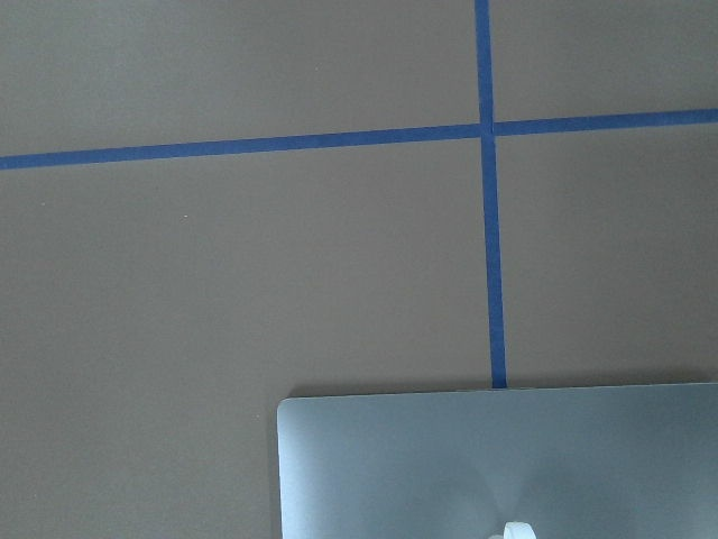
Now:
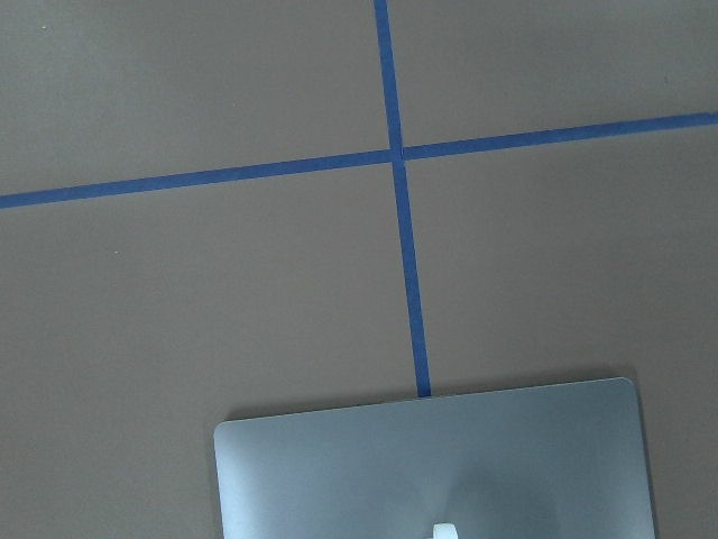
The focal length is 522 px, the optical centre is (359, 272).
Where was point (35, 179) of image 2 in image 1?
[107, 135]
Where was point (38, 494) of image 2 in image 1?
[93, 459]
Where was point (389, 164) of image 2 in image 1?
[478, 139]
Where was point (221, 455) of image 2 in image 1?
[283, 432]
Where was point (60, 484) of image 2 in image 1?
[115, 450]
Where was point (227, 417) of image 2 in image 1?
[290, 393]
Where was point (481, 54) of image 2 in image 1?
[584, 27]
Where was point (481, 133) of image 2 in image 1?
[579, 111]
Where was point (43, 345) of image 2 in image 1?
[106, 307]
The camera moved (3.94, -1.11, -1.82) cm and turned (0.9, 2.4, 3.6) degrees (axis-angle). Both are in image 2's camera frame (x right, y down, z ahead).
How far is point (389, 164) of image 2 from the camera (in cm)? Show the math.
Same point in image 1: (478, 139)
Lens distortion: small
With the camera's turn undone = (478, 139) rotated by (-0.9, -2.4, -3.6) degrees = (447, 142)
Disparity in x = 447 - 389 = 58 px
Pixels from centre = 447 - 359 = 88 px
Depth = (focal length * move right - pixels from centre * move ahead) / disparity = (522 * 3.94 - 88 * (-1.82)) / 58 = (2056.68 - (-160.16)) / 58 = 2216.84 / 58 = 38.2 cm
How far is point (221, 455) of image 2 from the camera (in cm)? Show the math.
Same point in image 1: (283, 432)
Lens distortion: small
With the camera's turn undone = (283, 432) rotated by (-0.9, -2.4, -3.6) degrees = (271, 447)
Disparity in x = 271 - 221 = 50 px
Pixels from centre = 271 - 359 = -88 px
Depth = (focal length * move right - pixels from centre * move ahead) / disparity = (522 * 3.94 - (-88) * (-1.82)) / 50 = (2056.68 - 160.16) / 50 = 1896.52 / 50 = 37.9 cm
